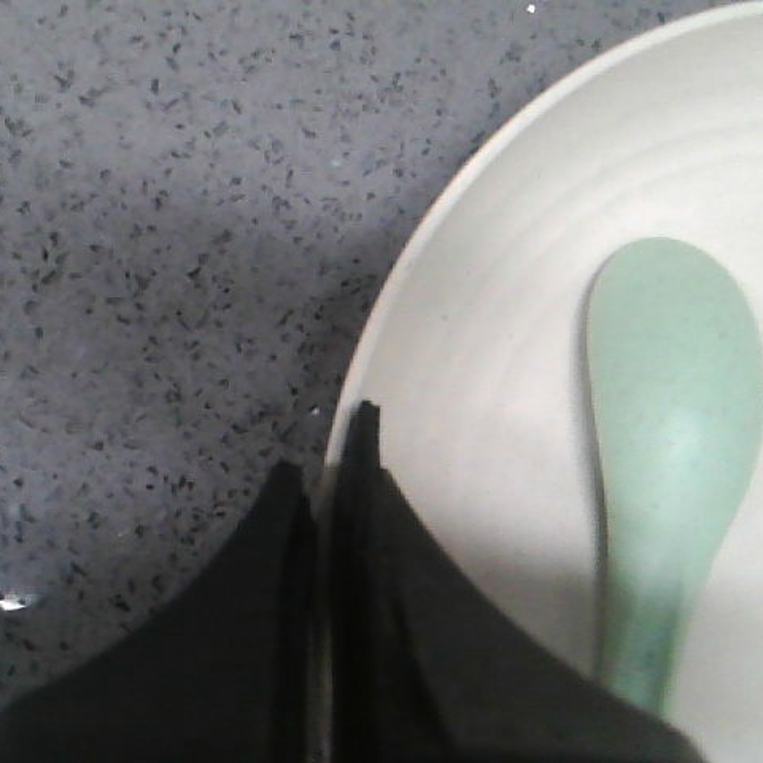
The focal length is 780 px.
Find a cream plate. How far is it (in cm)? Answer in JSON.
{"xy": [698, 135], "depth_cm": 16.0}
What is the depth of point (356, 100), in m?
0.170
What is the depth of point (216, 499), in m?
0.150
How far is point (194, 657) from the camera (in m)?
0.068
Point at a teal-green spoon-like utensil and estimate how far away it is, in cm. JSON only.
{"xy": [674, 340], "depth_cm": 15.6}
